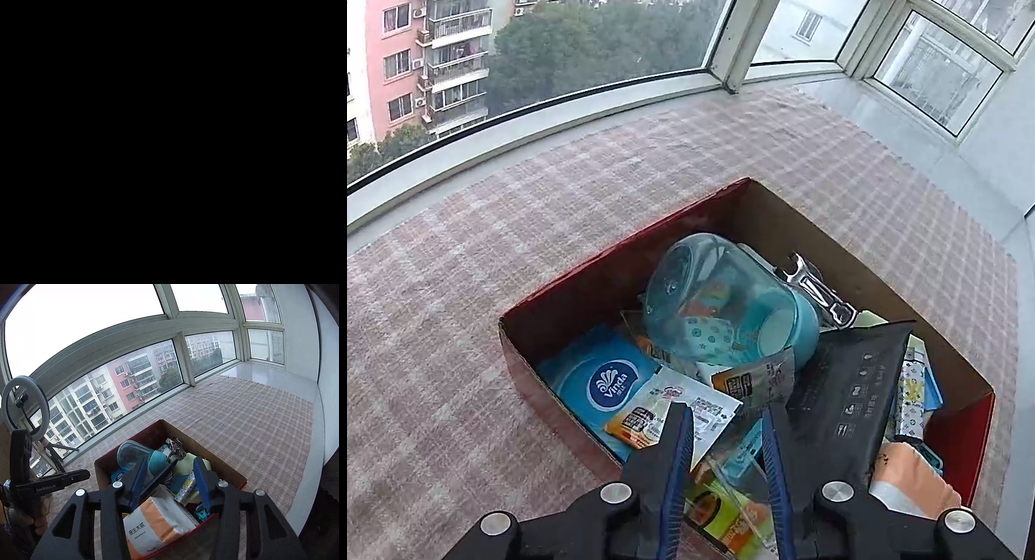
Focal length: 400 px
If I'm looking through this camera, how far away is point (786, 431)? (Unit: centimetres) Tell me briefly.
Roughly 9.8 cm from the viewpoint.
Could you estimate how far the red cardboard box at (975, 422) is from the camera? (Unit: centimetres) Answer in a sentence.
The camera is 26.2 cm from the red cardboard box at (975, 422).
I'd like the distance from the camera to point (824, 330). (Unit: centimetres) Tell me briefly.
28.9 cm or so.
